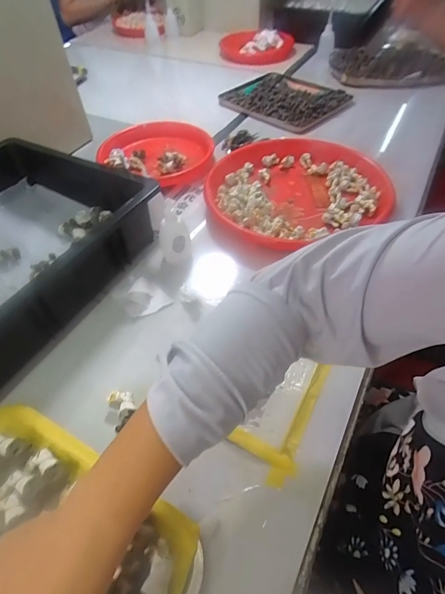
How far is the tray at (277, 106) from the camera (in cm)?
84.3
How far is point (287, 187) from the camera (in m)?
0.576
